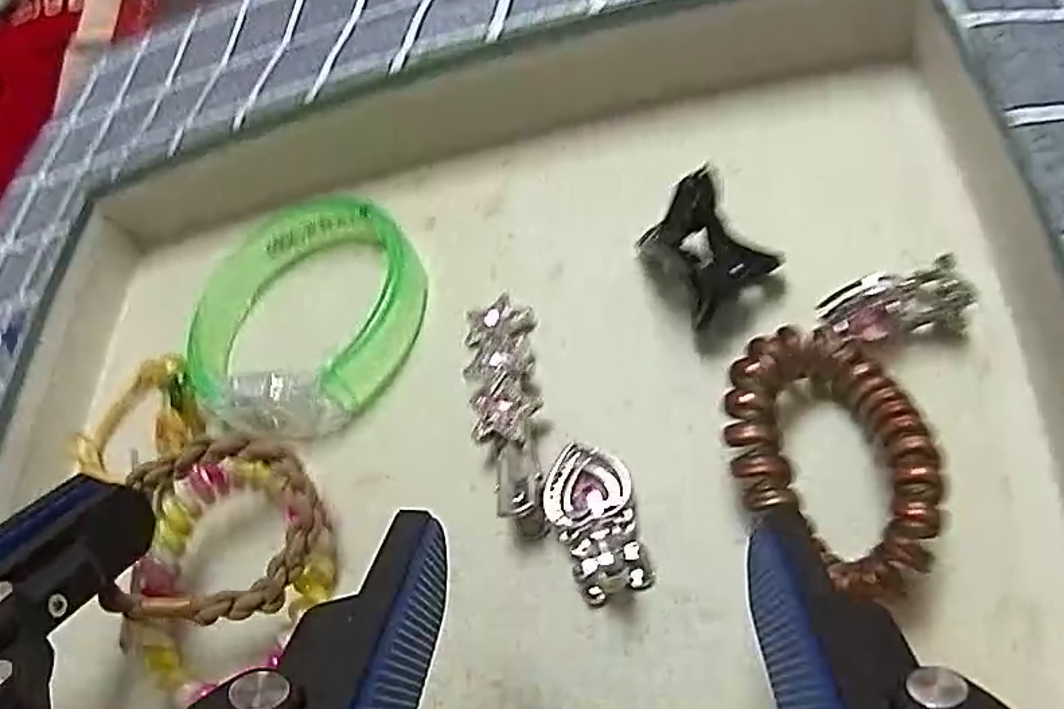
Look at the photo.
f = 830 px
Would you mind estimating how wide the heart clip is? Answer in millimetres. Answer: roughly 19 mm
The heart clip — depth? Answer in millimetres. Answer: roughly 169 mm
